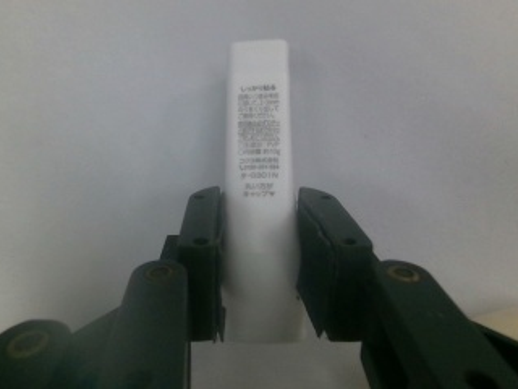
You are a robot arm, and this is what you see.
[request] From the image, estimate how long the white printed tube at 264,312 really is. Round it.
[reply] 0.07 metres
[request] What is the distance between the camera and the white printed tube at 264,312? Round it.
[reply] 0.08 metres
